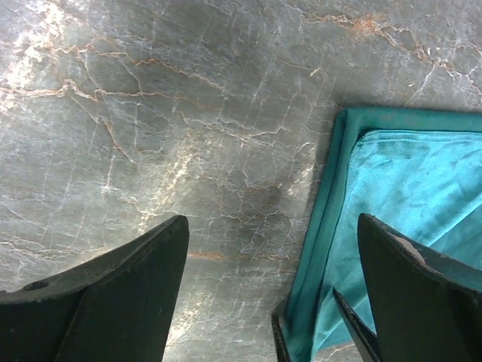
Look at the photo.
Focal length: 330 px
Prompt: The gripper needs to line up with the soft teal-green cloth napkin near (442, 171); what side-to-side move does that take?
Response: Right by 13.4 cm.

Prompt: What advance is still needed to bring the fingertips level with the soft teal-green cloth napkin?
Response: 8.8 cm.

